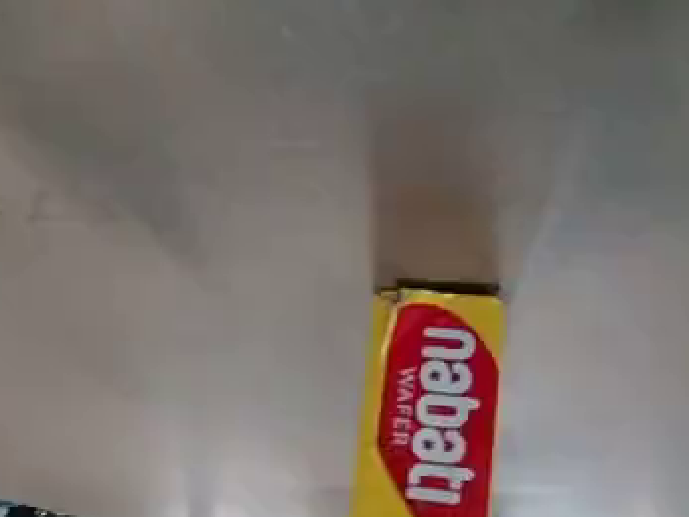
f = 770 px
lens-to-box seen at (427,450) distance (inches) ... 7.7
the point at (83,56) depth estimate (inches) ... 5.0
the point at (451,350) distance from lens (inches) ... 8.1
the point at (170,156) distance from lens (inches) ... 6.1
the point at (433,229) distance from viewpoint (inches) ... 7.2
